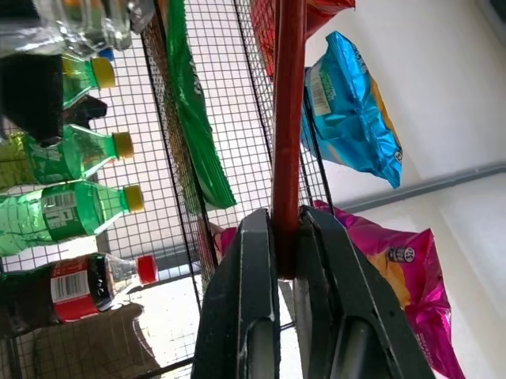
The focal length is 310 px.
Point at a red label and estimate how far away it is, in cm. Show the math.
Location: (73, 300)
Opposite edges: (66, 261), (78, 319)
Size in pixels = √((78 − 66)² + (319 − 261)²) = 59 px
Real size ≈ 5.5 cm
Depth = focal length × real size ÷ size in pixels = 310 × 5.5 ÷ 59 = 28.9 cm
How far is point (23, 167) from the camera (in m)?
0.298
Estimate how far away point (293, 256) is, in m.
0.087
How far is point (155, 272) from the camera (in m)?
0.326
